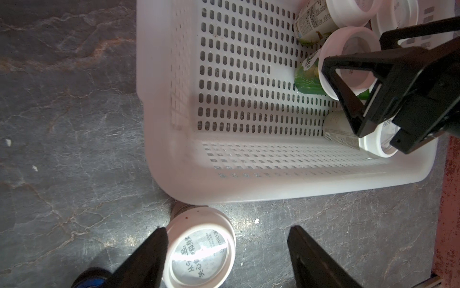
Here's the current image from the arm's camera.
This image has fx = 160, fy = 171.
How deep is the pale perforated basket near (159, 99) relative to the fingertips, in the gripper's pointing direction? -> Estimated 3.4 centimeters.
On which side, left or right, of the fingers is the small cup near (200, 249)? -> Left, I think.
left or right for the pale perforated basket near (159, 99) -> Left, as far as I can tell.
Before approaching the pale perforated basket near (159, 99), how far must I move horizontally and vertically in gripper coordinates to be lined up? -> Shift 4.1 centimeters to the left and 6.6 centimeters up.
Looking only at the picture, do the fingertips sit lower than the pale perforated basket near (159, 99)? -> Yep.
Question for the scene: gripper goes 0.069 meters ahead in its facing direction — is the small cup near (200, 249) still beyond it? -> nope
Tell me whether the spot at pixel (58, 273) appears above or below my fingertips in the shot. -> The spot at pixel (58, 273) appears below the fingertips in the shot.
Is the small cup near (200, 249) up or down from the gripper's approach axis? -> For pointing at the small cup near (200, 249), the required vertical shift in the gripper's own frame is down.
